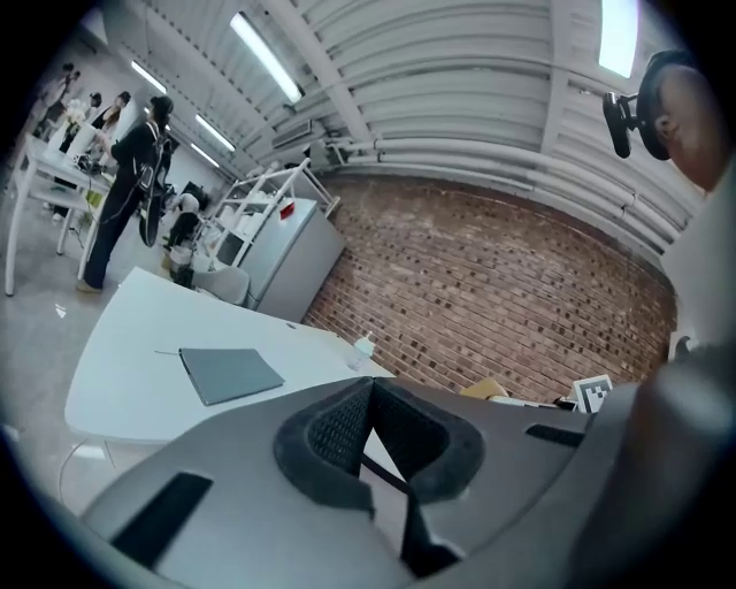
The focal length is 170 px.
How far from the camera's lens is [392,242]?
1.575 meters

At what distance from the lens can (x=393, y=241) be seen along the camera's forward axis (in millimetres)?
1574

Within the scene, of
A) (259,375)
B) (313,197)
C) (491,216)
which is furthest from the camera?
(313,197)

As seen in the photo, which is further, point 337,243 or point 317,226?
point 337,243

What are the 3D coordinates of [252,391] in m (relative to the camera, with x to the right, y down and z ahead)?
(-0.261, 0.224, 0.311)

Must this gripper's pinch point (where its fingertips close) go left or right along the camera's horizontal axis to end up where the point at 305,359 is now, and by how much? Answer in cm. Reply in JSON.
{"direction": "left", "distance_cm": 26.8}

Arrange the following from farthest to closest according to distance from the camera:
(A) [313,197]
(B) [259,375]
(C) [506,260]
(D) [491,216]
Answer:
(A) [313,197] > (D) [491,216] > (C) [506,260] > (B) [259,375]

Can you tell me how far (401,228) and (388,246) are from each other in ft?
0.753

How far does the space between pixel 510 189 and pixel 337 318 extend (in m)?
2.046

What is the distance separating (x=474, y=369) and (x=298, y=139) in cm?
346.0

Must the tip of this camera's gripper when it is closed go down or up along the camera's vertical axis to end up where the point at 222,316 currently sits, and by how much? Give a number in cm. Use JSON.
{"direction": "down", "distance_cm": 4.2}

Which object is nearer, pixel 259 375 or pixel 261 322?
pixel 259 375

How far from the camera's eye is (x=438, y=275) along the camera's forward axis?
1312 millimetres

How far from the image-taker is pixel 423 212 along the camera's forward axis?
1.553 m

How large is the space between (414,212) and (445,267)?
2.198ft

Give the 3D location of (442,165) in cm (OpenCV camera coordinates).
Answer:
(69.0, -121.4, 139.5)

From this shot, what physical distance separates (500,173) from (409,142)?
876 millimetres

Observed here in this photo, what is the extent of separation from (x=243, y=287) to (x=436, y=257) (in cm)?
153.2

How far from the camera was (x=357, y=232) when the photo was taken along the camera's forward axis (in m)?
1.779

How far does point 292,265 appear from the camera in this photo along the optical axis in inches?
50.78

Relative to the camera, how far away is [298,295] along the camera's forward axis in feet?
4.758

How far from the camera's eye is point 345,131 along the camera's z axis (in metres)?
1.903

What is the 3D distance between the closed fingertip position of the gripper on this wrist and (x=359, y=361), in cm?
75.1

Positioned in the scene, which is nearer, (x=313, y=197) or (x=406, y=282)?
(x=406, y=282)

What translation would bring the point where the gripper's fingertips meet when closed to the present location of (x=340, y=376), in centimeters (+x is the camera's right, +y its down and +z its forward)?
(-13.0, 30.3, 56.5)

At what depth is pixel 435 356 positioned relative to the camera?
113.6cm

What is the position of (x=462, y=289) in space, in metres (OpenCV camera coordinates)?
(0.687, -0.012, 1.207)
